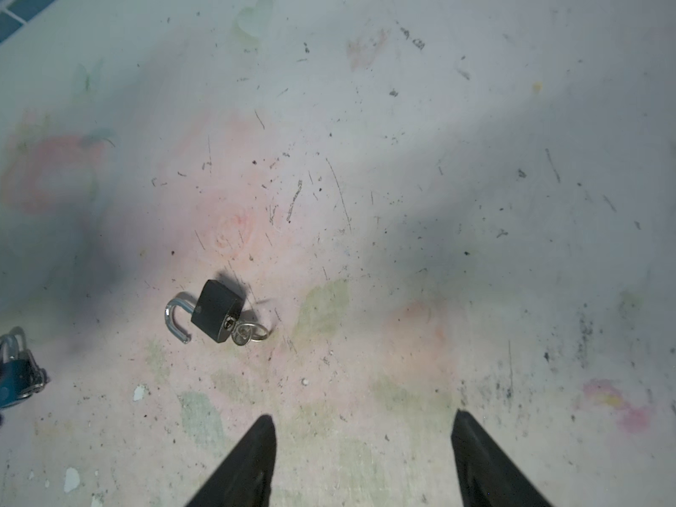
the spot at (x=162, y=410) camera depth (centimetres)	22
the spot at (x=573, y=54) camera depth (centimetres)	15
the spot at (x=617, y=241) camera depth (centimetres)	13
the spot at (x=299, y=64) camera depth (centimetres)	21
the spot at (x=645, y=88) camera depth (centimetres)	13
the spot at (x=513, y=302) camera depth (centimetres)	14
